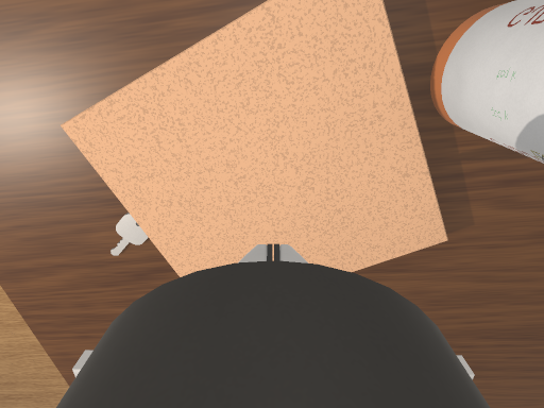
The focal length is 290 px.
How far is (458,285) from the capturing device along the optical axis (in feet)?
0.825

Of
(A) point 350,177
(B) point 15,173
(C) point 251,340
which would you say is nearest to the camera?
(C) point 251,340

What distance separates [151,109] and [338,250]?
0.156 m

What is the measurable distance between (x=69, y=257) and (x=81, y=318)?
0.076 m

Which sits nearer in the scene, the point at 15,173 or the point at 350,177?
the point at 350,177

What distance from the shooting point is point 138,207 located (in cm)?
20.7

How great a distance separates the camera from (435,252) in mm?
238

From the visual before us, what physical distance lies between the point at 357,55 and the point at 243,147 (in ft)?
0.267

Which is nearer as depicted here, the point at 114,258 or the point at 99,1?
the point at 99,1

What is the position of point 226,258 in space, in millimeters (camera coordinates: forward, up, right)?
(224, -42, -34)

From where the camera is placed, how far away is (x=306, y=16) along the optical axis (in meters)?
0.151

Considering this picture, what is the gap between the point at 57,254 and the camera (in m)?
0.257

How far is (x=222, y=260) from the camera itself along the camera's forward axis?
0.738 feet

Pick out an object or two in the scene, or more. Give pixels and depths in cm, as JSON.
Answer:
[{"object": "key", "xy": [129, 234], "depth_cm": 24.0}, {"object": "box", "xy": [272, 142], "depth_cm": 18.1}]

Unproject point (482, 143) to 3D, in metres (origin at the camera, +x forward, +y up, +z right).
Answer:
(0.197, 0.040, 0.141)

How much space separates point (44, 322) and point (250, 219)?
25.9cm

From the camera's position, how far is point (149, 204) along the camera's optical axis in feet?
0.674

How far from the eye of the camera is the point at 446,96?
0.165 meters
